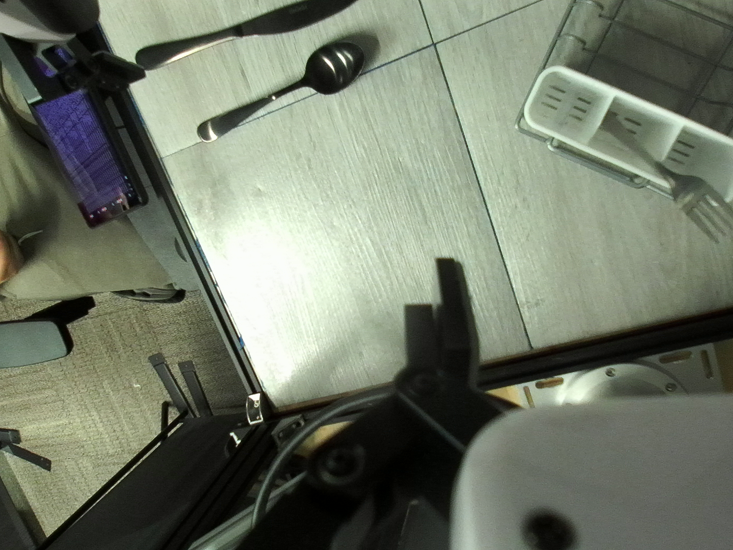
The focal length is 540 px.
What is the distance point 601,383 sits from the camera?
0.517m

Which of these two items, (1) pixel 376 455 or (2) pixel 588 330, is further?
(2) pixel 588 330

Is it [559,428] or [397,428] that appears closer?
[559,428]

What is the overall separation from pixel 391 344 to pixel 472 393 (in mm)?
482

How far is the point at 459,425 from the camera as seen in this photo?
0.321ft

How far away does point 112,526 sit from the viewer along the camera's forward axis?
4.300 ft

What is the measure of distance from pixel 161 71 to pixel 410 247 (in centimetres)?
30.2

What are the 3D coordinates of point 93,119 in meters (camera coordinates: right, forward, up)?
(-0.281, 0.584, 0.161)

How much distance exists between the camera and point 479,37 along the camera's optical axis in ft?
1.534

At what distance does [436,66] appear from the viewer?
1.590ft

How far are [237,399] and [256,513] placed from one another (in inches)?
53.86

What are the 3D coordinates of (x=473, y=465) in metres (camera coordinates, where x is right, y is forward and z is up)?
(0.015, 0.078, -0.027)

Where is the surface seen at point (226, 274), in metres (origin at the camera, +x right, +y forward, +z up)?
(-0.153, 0.611, 0.000)

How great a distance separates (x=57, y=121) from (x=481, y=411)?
2.305ft

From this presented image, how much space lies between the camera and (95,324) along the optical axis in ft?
6.058

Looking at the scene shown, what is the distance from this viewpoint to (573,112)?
0.387 meters

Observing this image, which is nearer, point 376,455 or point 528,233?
point 376,455

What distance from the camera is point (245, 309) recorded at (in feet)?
2.032

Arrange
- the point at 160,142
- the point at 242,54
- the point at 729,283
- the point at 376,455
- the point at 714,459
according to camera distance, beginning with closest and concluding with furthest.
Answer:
the point at 714,459
the point at 376,455
the point at 729,283
the point at 242,54
the point at 160,142

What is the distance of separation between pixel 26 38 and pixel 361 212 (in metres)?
0.296

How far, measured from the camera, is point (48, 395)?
6.606 ft

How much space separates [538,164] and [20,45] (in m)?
0.394

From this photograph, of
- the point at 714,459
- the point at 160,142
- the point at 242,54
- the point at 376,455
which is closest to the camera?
the point at 714,459
